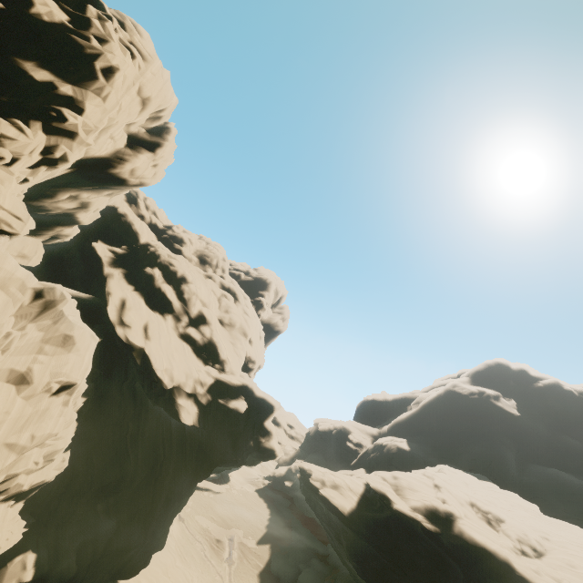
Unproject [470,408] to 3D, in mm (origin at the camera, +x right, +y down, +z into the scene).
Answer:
(37208, 24332, 60594)

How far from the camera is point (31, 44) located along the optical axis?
573 inches

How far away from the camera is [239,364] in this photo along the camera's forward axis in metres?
32.8

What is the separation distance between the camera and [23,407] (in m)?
15.9

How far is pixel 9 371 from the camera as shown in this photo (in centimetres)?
1534

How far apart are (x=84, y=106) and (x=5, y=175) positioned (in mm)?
5971

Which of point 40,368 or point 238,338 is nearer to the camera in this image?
point 40,368

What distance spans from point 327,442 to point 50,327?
7277 centimetres

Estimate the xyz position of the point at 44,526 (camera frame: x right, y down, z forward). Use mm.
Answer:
(-15564, 14818, 18344)

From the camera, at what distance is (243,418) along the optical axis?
92.8 feet

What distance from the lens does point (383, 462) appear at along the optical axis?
180 ft

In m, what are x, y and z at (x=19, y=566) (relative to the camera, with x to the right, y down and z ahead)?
(-15.16, 15.31, 16.25)

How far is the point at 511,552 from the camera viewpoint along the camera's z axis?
25.8 meters

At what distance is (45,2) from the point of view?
49.4 feet

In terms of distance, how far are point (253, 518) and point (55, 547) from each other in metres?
41.1

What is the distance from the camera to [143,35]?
21953 mm

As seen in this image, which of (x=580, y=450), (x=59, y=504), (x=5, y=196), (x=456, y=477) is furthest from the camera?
(x=580, y=450)

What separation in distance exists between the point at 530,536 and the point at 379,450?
3104 centimetres

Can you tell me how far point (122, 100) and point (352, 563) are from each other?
160 ft

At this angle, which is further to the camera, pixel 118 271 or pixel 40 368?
pixel 118 271

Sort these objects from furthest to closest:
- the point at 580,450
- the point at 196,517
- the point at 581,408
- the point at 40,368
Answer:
the point at 581,408
the point at 580,450
the point at 196,517
the point at 40,368

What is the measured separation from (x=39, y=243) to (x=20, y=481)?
21.6m

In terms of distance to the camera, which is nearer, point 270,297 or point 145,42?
point 145,42
